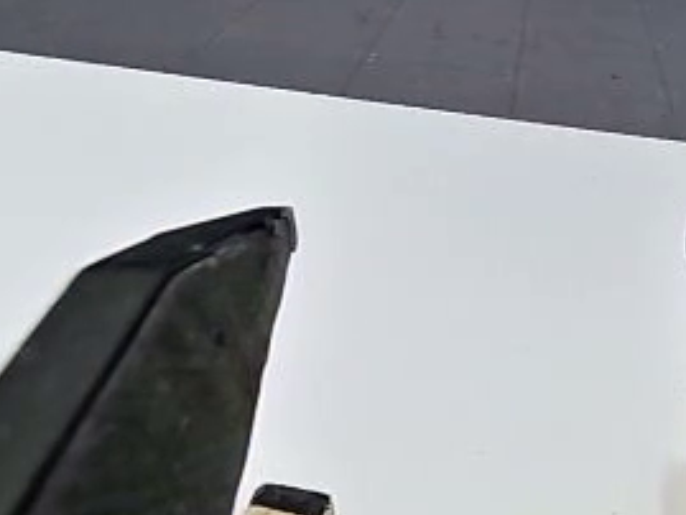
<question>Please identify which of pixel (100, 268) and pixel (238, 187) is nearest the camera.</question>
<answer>Pixel (100, 268).</answer>
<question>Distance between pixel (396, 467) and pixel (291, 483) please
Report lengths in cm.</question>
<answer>About 3.3 cm.</answer>
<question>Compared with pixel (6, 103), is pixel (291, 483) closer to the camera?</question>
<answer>Yep.</answer>
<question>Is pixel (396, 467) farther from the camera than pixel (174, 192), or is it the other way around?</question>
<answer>Pixel (174, 192).</answer>
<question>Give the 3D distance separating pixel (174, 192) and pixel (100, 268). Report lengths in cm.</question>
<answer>About 32.3 cm.</answer>
